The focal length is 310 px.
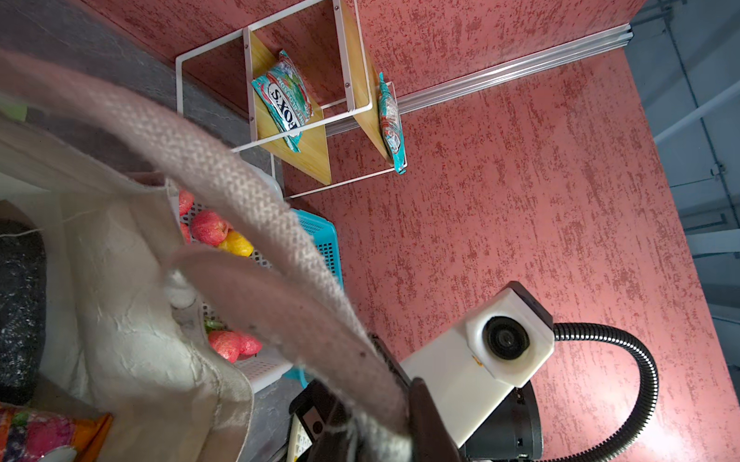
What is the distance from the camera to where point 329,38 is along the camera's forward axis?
602 mm

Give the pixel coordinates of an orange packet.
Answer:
(3,438)

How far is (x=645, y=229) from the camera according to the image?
2.279 ft

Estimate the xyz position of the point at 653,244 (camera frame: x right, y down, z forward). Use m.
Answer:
(0.646, 0.029, 0.687)

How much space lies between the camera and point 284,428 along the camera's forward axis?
2.337ft

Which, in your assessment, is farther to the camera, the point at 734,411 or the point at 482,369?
the point at 734,411

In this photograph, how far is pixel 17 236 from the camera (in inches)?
10.29

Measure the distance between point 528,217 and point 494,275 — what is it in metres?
0.161

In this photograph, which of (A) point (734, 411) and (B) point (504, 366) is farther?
(A) point (734, 411)

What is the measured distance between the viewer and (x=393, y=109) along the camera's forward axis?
25.40 inches

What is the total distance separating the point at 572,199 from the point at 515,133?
0.209m

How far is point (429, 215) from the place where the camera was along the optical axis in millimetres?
844

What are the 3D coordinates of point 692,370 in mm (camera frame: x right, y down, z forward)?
(691, 279, 652)

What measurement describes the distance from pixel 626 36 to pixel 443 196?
556 millimetres

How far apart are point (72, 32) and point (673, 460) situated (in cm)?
127.9

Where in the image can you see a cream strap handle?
(240, 191)

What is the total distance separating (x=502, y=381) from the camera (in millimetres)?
153

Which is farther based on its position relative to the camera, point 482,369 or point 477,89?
point 477,89

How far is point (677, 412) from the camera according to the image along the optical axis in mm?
656
